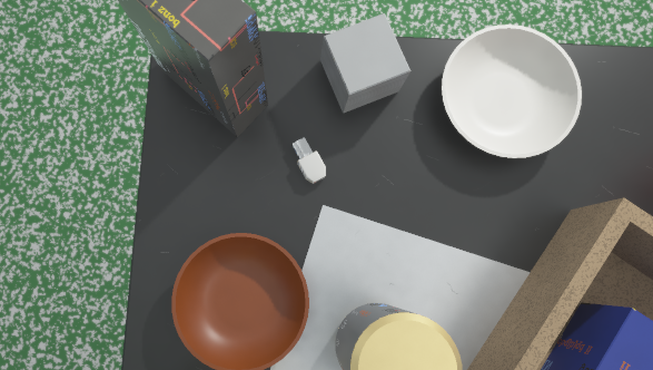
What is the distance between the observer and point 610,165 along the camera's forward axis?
495mm

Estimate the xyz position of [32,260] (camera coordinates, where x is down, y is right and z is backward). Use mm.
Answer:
(146, -571, -1059)

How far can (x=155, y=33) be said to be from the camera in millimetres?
356

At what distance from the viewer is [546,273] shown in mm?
444

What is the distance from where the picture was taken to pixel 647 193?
1.617 feet

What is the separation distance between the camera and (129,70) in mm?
1129

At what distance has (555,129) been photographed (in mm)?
477

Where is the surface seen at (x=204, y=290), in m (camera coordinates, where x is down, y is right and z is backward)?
(0.084, -0.099, -0.450)

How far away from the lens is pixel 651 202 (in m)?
0.492

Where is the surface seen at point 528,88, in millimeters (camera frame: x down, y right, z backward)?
(-82, 170, -496)

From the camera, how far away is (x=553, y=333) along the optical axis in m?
0.394

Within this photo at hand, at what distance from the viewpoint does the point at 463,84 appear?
49.1cm
